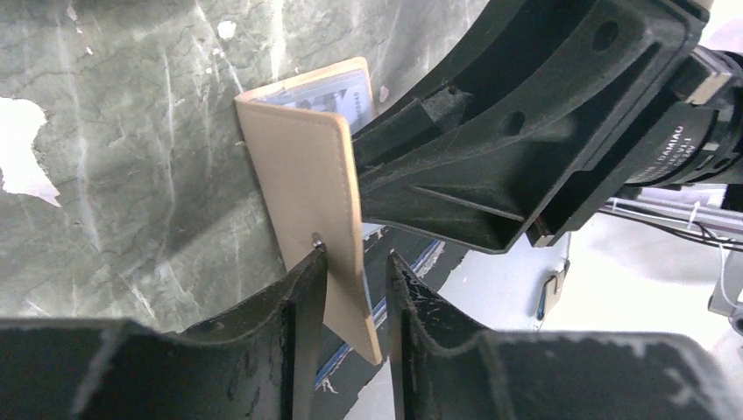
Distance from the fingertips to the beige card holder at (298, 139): 5.0 cm.
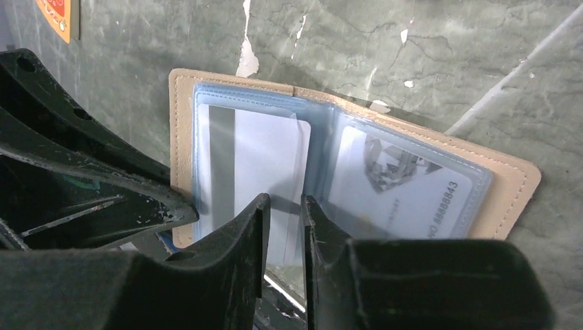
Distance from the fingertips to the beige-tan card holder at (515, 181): 9.5 cm.
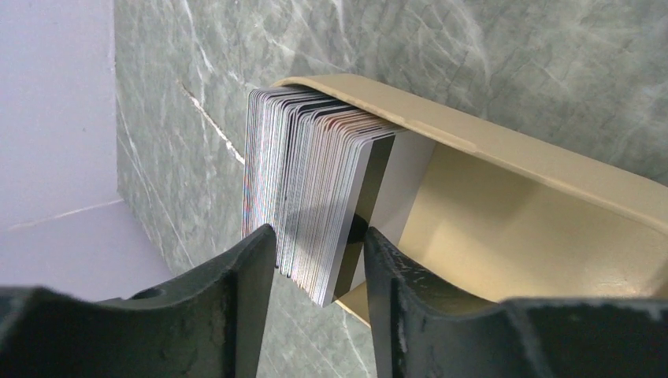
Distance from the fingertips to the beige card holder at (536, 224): 8.9 cm.
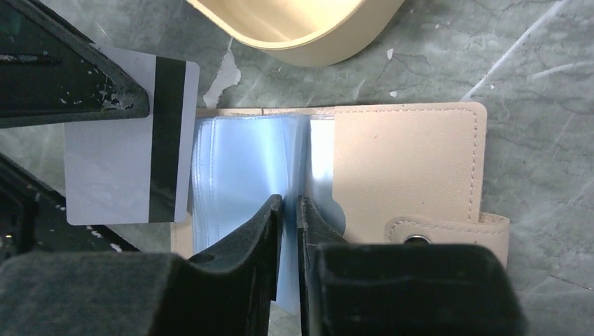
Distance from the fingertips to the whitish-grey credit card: 8.1 cm.
